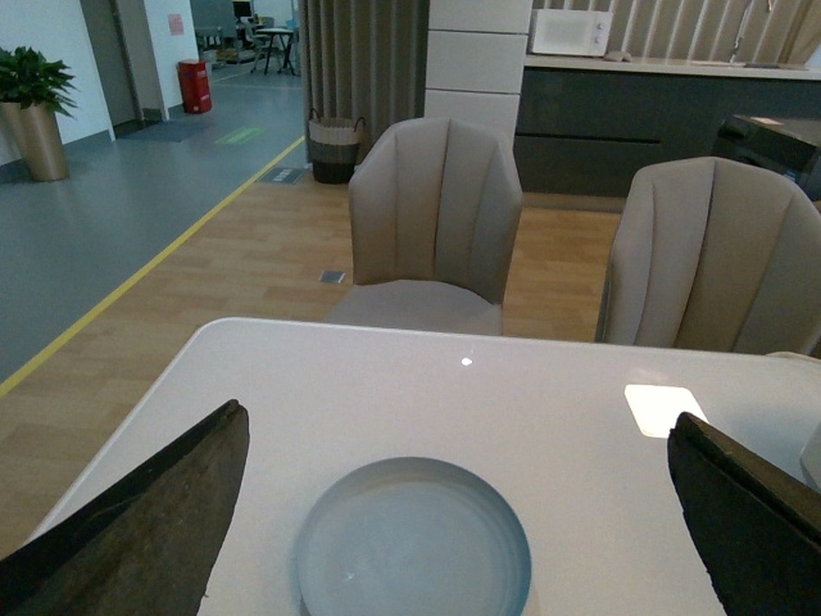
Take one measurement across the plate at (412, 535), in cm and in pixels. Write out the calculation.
Actual size ~ 20.7 cm
Edge pixels: (299, 536), (525, 536)
Size in the image = 525 - 299 = 226 px
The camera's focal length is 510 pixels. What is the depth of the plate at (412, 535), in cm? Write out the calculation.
Distance = focal length * actual size / size in the image = 510 * 20.7 / 226 = 46.7 cm
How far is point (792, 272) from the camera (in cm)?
110.0
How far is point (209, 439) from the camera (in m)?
0.084
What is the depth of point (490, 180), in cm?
129.5
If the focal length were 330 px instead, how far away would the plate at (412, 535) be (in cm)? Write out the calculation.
Distance = focal length * actual size / size in the image = 330 * 20.7 / 226 = 30.2 cm
